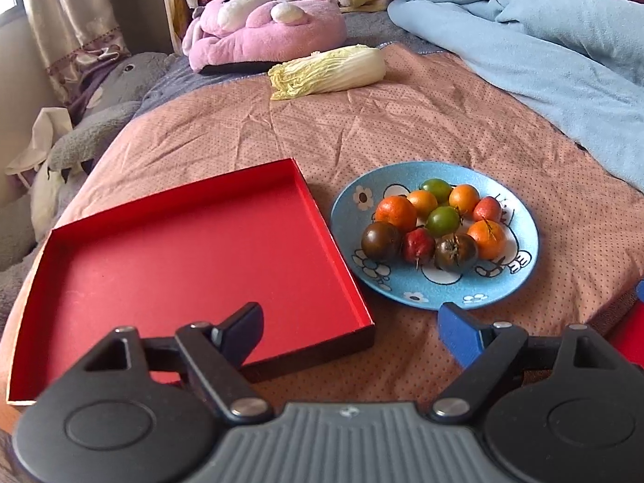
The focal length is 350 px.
1. If you cropped rows off the bottom of the photo one at a time, which of the pink plush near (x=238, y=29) or the dark round fruit near (x=380, y=238) would disappear first?
the dark round fruit
2. Suppose scene points in front of the lens get negative z values. Which object's z is the maximum of the two, the small red fruit near (x=419, y=245) or the pink plush?
the small red fruit
3. In a coordinate system for this image where y increases upward, would the small red fruit near (x=419, y=245) get a lower y value than the pink plush?
yes
4. If the camera's view of one object were obstructed by the other after lining them up, which would be doing the obstructing, the pink plush or the small red fruit near (x=419, y=245)?
the small red fruit
5. Which direction, left or right in the image, do you nudge the pink plush to move it farther from the small red fruit near (x=419, y=245)?
left
6. With image x growing to the right, if the target is the dark round fruit near (x=380, y=238) and the gripper is at the pink plush, is the error (target x minus gripper x) positive or negative?
positive
